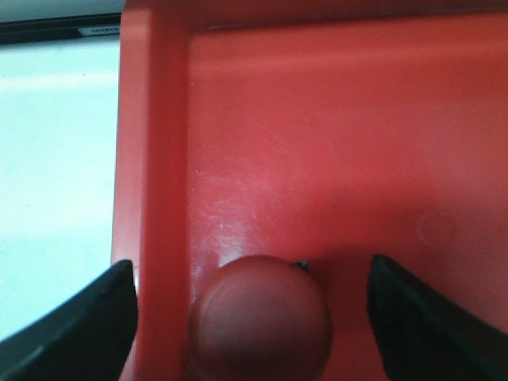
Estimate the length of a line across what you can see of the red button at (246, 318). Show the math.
True size ~ 3.7 cm
Edges: (190, 318), (330, 318)
Size in the image = 330 - 190 = 140 px
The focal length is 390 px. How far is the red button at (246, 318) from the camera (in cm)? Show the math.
Distance from the camera = focal length * true size / size in the image = 390 * 3.7 / 140 = 10.3 cm
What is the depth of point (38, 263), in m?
0.191
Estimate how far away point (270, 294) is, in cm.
10.3
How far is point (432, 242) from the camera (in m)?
0.177
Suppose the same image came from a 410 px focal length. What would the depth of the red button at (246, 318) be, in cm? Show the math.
Distance from the camera = focal length * true size / size in the image = 410 * 3.7 / 140 = 10.8 cm
